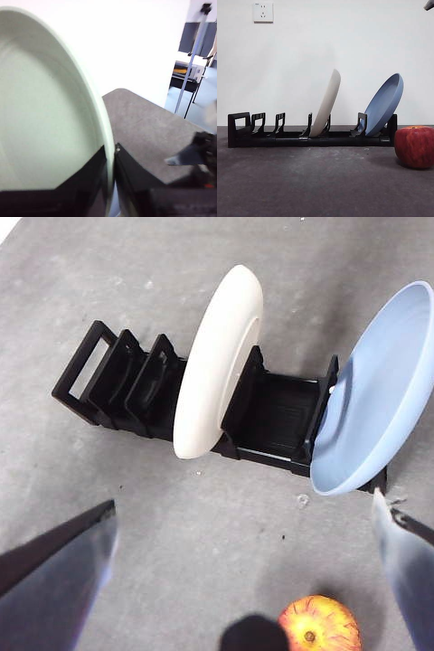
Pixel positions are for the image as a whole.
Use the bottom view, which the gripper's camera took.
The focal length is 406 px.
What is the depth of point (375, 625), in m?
0.365
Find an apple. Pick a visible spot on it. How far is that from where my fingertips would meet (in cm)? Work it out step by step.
Where the fingertips would meet: at (248, 511), depth ≈ 13.4 cm
Apple: at (317, 625), depth ≈ 32.2 cm
Ahead = object depth - fingertip depth = 32.2 - 13.4 = 18.8 cm
Right of the fingertips ≈ 5.5 cm
Down from the fingertips ≈ 12.6 cm
Total distance = √(ahead² + right² + down²) = √(18.8² + 5.5² + 12.6²) = 23.3 cm
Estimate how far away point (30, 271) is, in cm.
77.1
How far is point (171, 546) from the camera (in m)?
0.450
